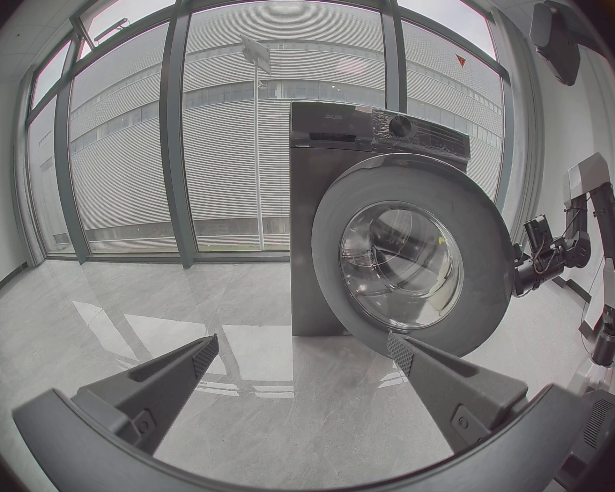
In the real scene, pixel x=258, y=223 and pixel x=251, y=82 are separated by 96.6 cm, point to point.
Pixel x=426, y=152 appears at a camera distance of 43.6 cm.
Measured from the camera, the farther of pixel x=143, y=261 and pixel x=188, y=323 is pixel x=143, y=261.
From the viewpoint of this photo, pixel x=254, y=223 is 127.6 cm away.
